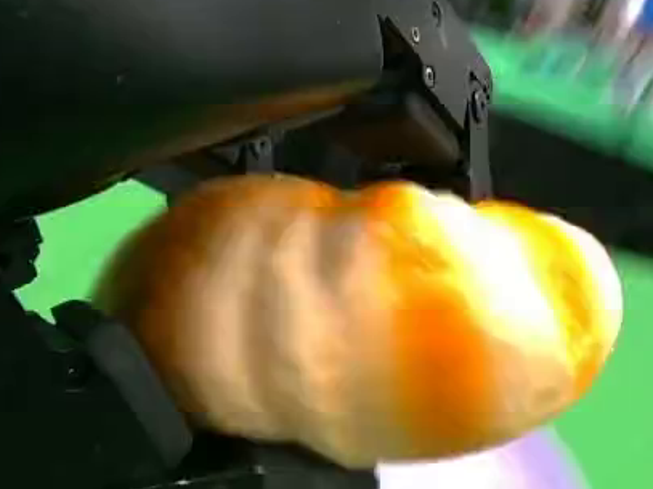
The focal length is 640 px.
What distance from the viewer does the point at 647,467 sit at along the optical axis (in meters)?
0.27

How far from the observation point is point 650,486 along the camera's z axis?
0.26 metres

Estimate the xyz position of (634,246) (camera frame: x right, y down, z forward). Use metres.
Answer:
(0.404, 0.002, 0.794)

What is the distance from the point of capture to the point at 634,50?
0.85 meters

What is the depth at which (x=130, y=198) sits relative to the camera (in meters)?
0.42

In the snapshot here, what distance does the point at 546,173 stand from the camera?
0.80 m

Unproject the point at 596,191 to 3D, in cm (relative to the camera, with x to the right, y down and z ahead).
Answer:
(34.7, -6.9, 78.6)

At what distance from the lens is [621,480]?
258 millimetres

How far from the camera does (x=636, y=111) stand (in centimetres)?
77.8

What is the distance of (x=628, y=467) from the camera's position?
26.6 centimetres

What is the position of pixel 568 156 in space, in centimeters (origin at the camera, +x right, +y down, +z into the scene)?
(30.8, -11.3, 78.2)

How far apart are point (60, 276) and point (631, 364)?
310 mm

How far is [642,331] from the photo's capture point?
0.39 m
